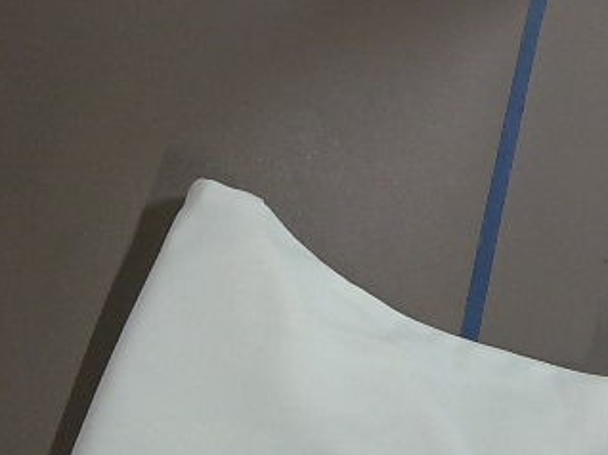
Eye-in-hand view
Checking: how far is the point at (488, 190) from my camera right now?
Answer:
16.3 in
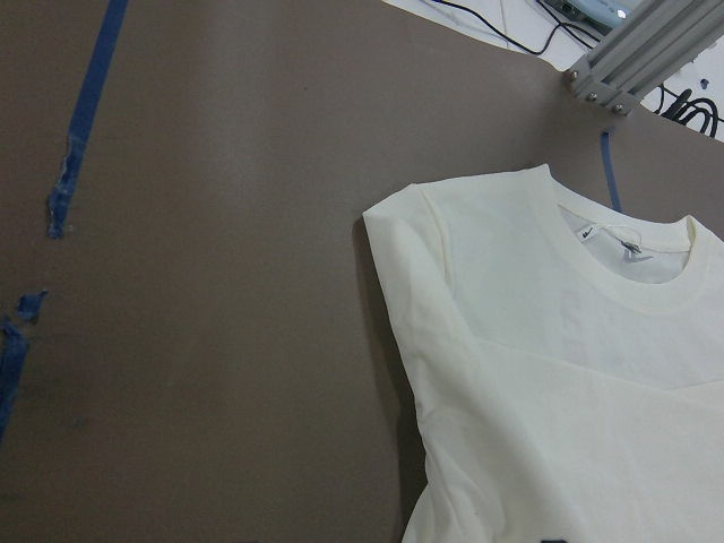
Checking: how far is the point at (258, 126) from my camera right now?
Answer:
12.8 in
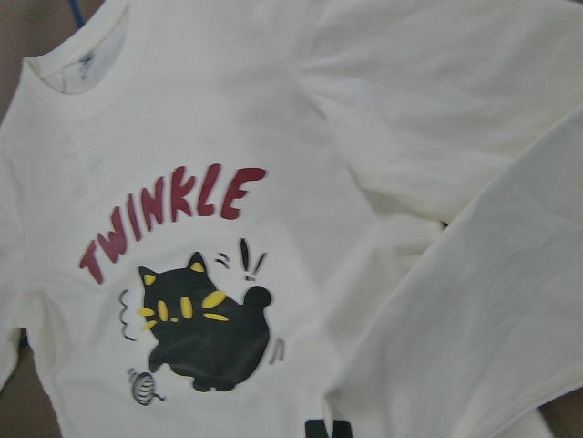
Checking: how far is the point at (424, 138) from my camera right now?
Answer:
11.2 in
